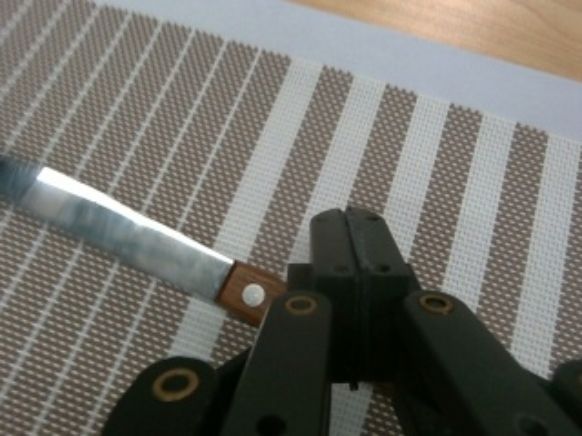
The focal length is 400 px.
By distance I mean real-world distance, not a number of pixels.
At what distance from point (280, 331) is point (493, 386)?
31 mm

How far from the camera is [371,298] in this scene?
75 mm

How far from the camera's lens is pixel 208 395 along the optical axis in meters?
0.054

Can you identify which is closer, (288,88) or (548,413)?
(548,413)

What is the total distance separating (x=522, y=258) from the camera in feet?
0.383

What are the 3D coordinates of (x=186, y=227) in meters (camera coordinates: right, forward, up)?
(-0.032, 0.122, -0.003)

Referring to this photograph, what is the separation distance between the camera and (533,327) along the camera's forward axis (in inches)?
4.35

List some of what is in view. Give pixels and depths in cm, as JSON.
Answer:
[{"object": "wooden strip", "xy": [513, 28], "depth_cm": 16.5}, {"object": "wooden handle", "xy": [248, 295], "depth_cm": 10.1}]

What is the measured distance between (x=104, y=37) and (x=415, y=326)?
0.145m

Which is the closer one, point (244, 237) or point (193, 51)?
point (244, 237)

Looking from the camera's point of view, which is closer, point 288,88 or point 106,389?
point 106,389

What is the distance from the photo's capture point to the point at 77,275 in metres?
0.118

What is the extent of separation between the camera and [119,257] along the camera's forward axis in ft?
0.391

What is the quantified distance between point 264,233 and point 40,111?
0.088m

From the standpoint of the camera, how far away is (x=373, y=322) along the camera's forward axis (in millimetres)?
76

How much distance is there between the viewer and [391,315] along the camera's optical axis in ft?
0.248

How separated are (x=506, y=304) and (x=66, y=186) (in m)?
0.139

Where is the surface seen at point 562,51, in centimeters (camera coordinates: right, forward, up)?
(11.6, 16.2, 7.1)
